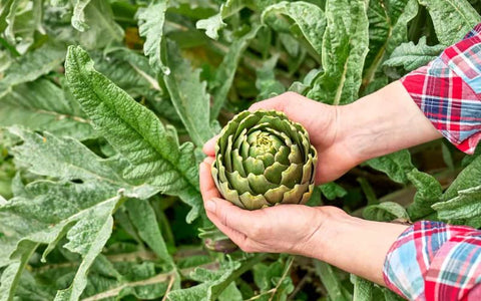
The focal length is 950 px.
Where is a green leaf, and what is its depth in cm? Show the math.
Pixel: (133, 132)
Opposite edges: (67, 52), (199, 207)
Span in pixels = √((199 - 67)² + (207 - 52)²) = 204 px
True span ≈ 22.0 cm
Depth = focal length · true span / span in pixels = 950 · 22.0 / 204 = 102.5 cm
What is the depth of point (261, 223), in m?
0.948
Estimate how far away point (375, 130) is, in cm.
102.7
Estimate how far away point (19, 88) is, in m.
1.266
